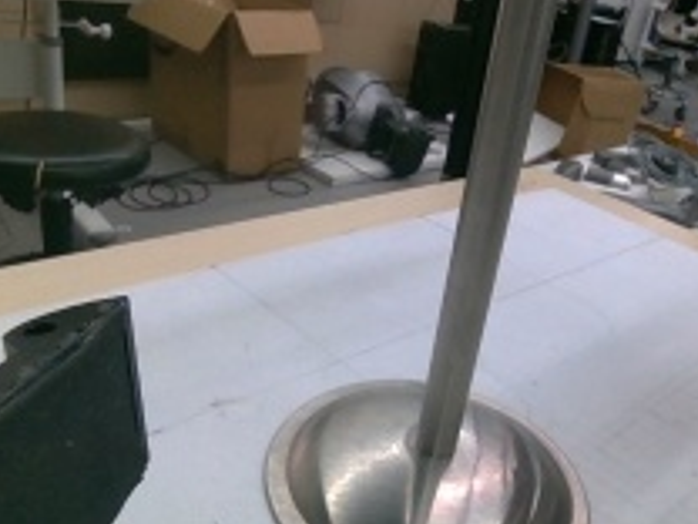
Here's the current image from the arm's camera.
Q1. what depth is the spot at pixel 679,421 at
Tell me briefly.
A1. 40.4 cm, roughly.

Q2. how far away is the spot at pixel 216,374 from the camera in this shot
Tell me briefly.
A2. Somewhere near 39.2 cm.

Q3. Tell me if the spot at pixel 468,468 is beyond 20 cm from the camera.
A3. Yes

